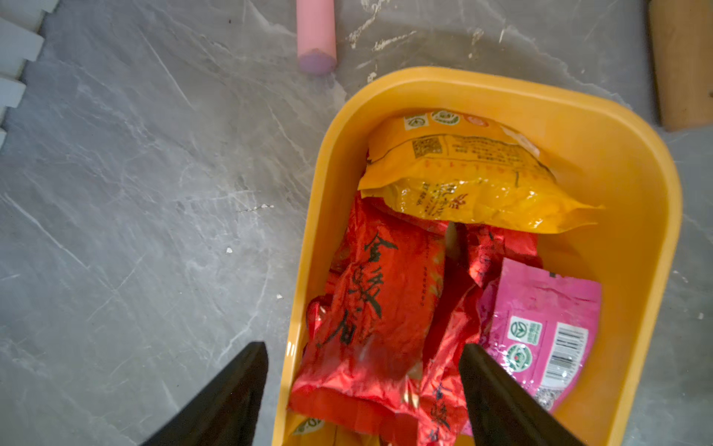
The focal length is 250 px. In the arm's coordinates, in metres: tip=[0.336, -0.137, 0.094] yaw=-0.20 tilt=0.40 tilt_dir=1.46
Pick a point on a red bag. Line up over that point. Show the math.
Red bag: at (370, 309)
Going straight down, the gripper lands at: (358, 350)
Offset right in the picture ≈ 0.005 m
Offset up in the picture ≈ 0.014 m
Picture right, in the arm's axes = (cos(yaw), sin(yaw)) = (cos(-0.20), sin(-0.20)) = (0.980, -0.199)
Picture up, in the arm's axes = (-sin(yaw), cos(yaw)) = (0.199, 0.980)
Move = offset right × picture right + offset up × picture up = 0.005 × (0.980, -0.199) + 0.014 × (0.199, 0.980) = (0.008, 0.013) m
Target = tip + move = (0.336, -0.137) + (0.008, 0.013) = (0.344, -0.124) m
Distance to move = √(0.008² + 0.013²) = 0.015 m
Lined up before the move (within 0.02 m)? 0.015 < 0.02, so yes
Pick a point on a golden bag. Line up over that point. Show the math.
Golden bag: at (462, 174)
Going straight down, the gripper lands at: (358, 350)
Offset right in the picture ≈ 0.046 m
Offset up in the picture ≈ 0.066 m
Picture right, in the arm's axes = (cos(yaw), sin(yaw)) = (cos(-0.20), sin(-0.20)) = (0.980, -0.199)
Picture up, in the arm's axes = (-sin(yaw), cos(yaw)) = (0.199, 0.980)
Move = offset right × picture right + offset up × picture up = 0.046 × (0.980, -0.199) + 0.066 × (0.199, 0.980) = (0.058, 0.056) m
Target = tip + move = (0.336, -0.137) + (0.058, 0.056) = (0.394, -0.081) m
Distance to move = √(0.058² + 0.056²) = 0.081 m
Lined up before the move (within 0.02 m)? 0.081 ≥ 0.02, so no
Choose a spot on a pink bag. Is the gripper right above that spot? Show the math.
Pink bag: at (540, 328)
Going straight down, the gripper lands at: (358, 350)
Offset right in the picture ≈ 0.094 m
Offset up in the picture ≈ -0.007 m (measured in the arm's xy plane; from this camera angle, the point appears above the landing spot)
Picture right, in the arm's axes = (cos(yaw), sin(yaw)) = (cos(-0.20), sin(-0.20)) = (0.980, -0.199)
Picture up, in the arm's axes = (-sin(yaw), cos(yaw)) = (0.199, 0.980)
Move = offset right × picture right + offset up × picture up = 0.094 × (0.980, -0.199) + (-0.007) × (0.199, 0.980) = (0.091, -0.026) m
Target = tip + move = (0.336, -0.137) + (0.091, -0.026) = (0.427, -0.163) m
Distance to move = √(0.091² + (-0.026)²) = 0.095 m
Lined up (within 0.02 m)? 0.095 ≥ 0.02, so no
